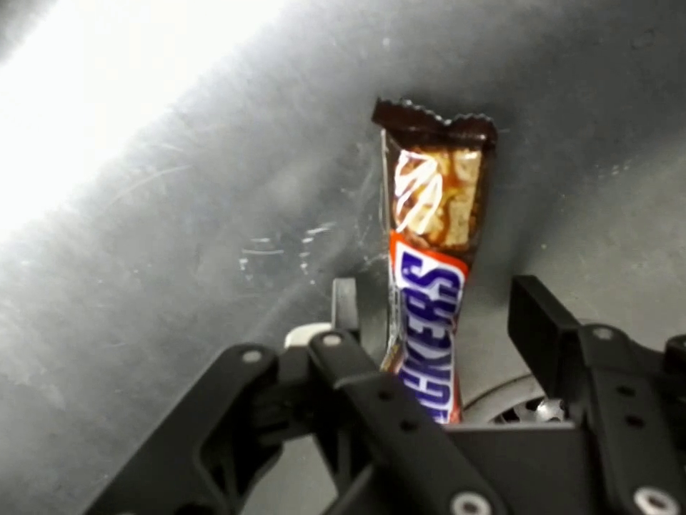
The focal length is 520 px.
Q1. Depth of the candy bar @ (439, 200) from the viewer, in centimetres?
A1. 13.9 cm.

Q2. Work out how far the drain @ (484, 406) is from the camera's viewpoint. [centimetres]
A2. 19.6 cm.

Q3. So how far away from us is the spot at (590, 329) in this picture, in centimetres?
A3. 12.1 cm.

Q4. Estimate the camera's range to the spot at (179, 94). [centimetres]
A4. 15.5 cm.

Q5. Camera-to-spot at (522, 85) range, in centimetres?
A5. 14.9 cm.

Q6. How far from the camera would you say the spot at (270, 99) is, in centimetres?
A6. 15.4 cm.

Q7. What's the z-distance of the spot at (532, 145) from the camera, in centimetres?
A7. 15.5 cm.

Q8. What's the camera depth reading for the spot at (628, 180), in centimetres?
A8. 15.8 cm.

